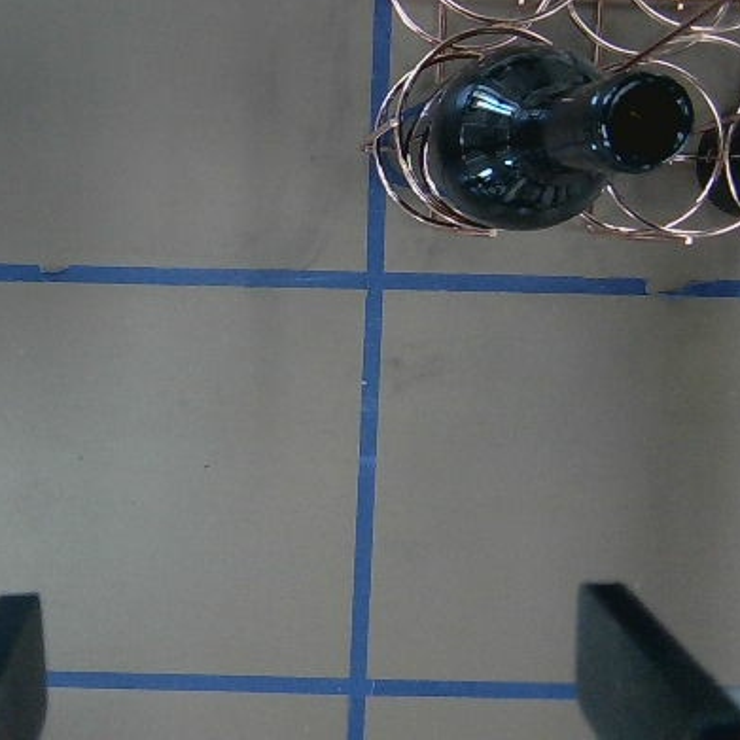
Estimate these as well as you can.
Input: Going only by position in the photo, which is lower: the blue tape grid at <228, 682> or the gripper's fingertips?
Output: The blue tape grid at <228, 682>
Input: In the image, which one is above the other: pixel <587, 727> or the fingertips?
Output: The fingertips
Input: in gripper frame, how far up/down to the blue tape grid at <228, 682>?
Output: Down 20.8 cm
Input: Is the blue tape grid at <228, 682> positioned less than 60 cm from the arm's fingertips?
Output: Yep
